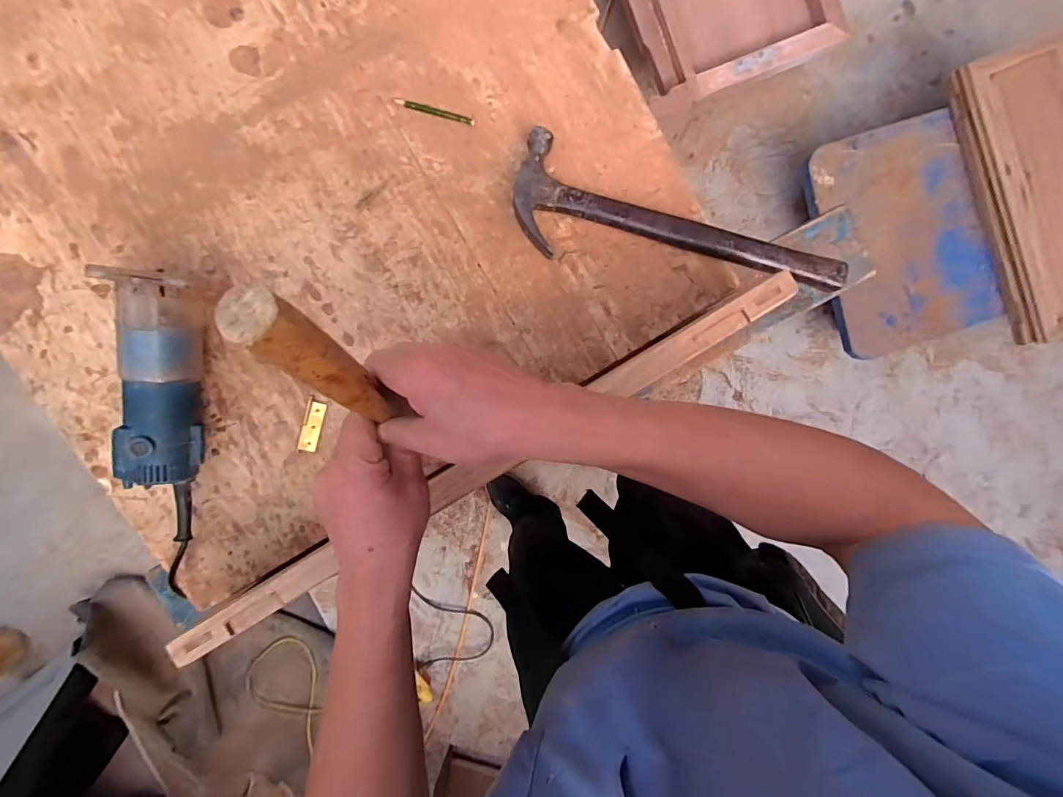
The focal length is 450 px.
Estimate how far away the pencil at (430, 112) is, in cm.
51.6
